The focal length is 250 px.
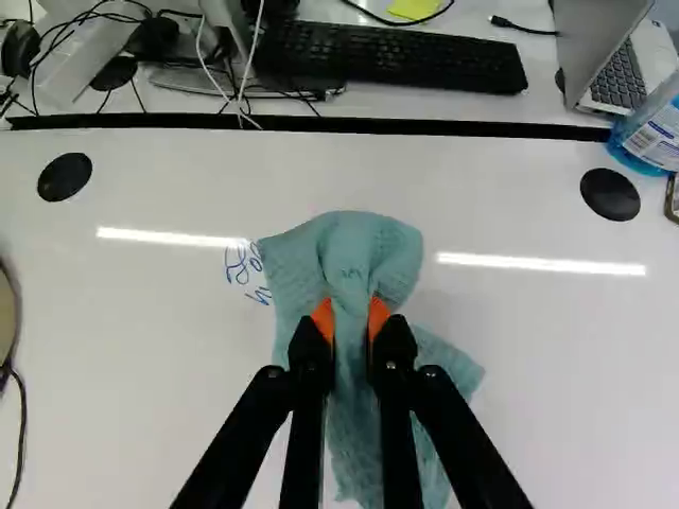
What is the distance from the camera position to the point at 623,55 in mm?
412

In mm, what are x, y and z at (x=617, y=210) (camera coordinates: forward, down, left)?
(355, -77, -386)

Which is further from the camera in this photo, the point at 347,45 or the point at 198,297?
the point at 347,45

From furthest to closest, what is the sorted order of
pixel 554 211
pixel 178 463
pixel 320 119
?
pixel 320 119 > pixel 554 211 > pixel 178 463

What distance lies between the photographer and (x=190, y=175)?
13.76 inches

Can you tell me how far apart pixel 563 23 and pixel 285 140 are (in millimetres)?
545

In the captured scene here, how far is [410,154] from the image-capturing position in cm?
38.4

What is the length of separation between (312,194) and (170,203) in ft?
0.618

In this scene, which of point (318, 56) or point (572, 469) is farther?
point (318, 56)

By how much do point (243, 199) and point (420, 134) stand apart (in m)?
0.287

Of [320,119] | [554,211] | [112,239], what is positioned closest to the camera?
[112,239]

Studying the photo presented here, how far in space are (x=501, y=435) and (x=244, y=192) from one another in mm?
425

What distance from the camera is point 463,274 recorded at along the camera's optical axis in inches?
12.91

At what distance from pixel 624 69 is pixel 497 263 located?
0.430 meters

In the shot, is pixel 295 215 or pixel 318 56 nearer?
pixel 295 215

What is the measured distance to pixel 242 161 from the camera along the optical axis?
361mm

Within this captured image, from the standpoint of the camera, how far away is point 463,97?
417 mm

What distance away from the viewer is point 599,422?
0.904 feet

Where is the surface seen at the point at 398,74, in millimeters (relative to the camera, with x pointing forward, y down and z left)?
(409, -307, -80)

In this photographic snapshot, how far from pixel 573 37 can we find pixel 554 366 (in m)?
0.534

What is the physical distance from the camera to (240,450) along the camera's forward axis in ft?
0.301

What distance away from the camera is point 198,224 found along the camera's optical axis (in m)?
0.328

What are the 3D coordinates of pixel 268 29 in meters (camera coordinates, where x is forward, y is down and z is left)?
(0.418, -0.394, 0.135)
